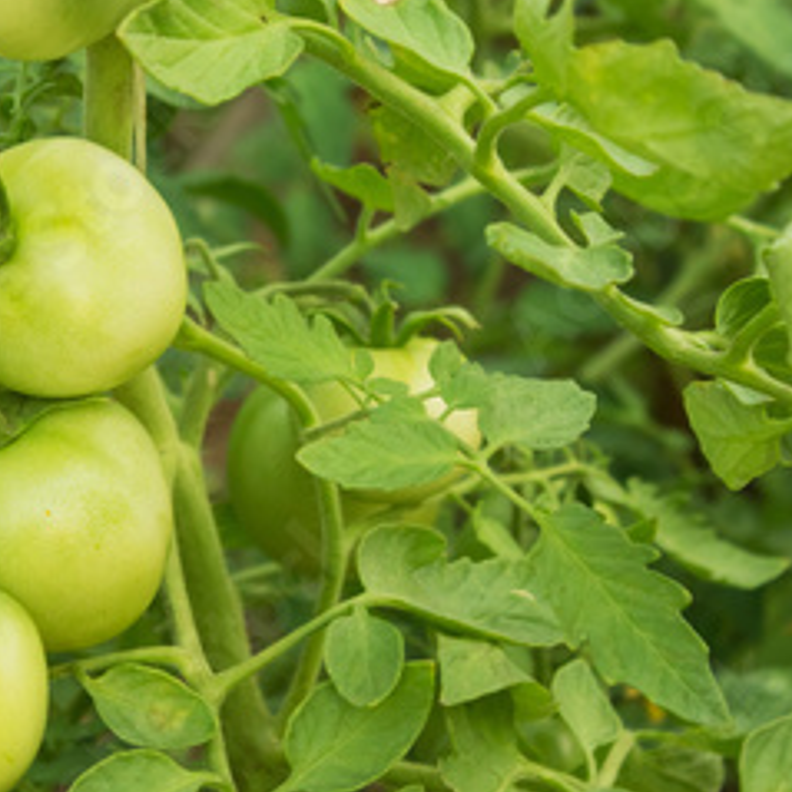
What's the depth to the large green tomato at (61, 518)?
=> It's 64 centimetres away.
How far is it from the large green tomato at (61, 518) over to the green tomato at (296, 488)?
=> About 15 centimetres.
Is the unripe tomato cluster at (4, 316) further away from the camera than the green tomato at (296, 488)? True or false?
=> false
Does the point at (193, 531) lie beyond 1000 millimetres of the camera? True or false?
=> false
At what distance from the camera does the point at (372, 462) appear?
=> Approximately 63 centimetres.
